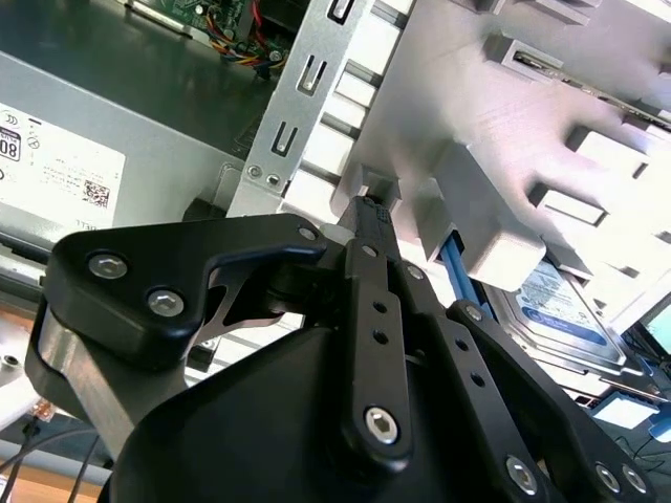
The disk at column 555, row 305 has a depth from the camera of 10.2in.
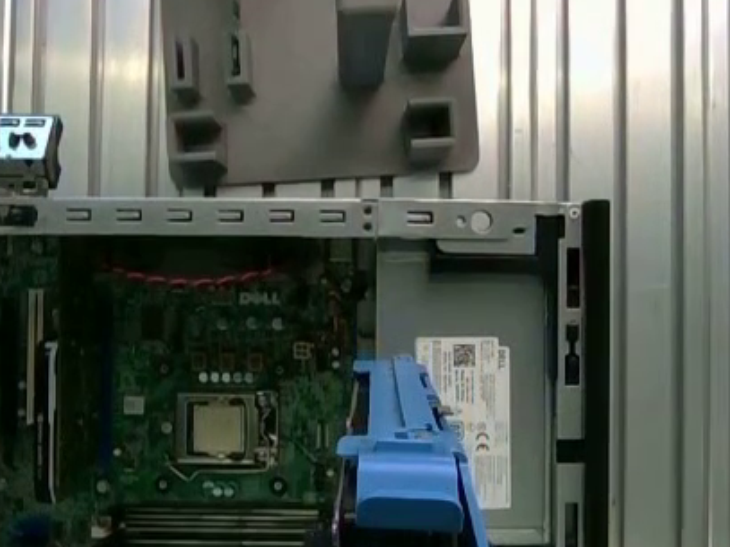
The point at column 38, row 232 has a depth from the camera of 12.0in.
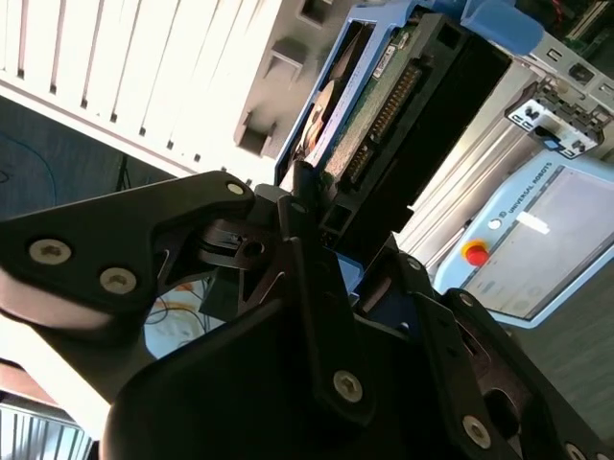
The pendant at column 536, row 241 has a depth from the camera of 21.4in.
